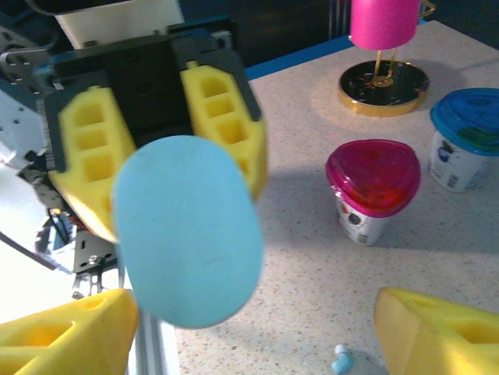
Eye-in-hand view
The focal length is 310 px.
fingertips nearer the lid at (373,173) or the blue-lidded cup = lid
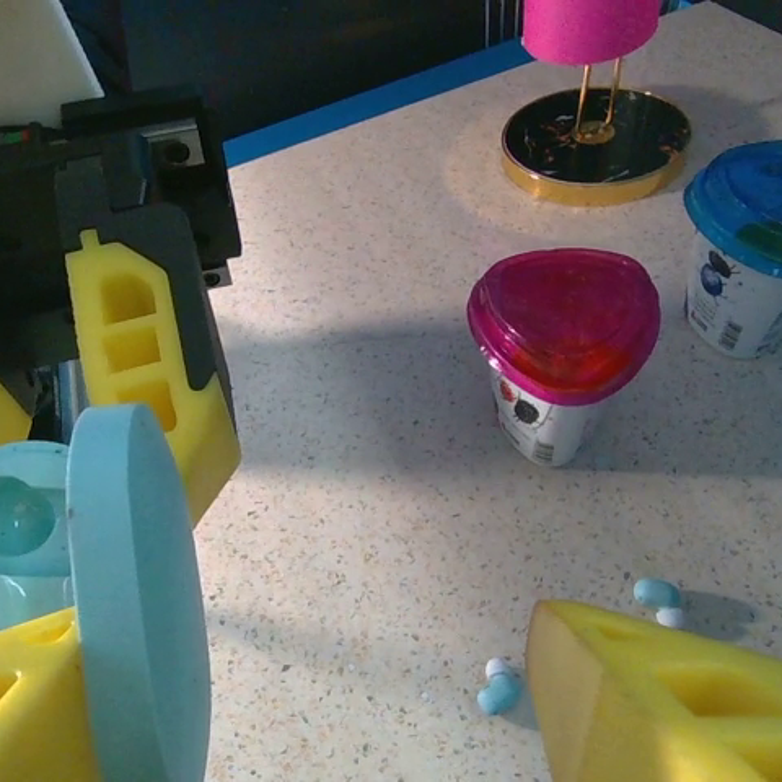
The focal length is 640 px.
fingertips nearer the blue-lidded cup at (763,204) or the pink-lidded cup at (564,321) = pink-lidded cup
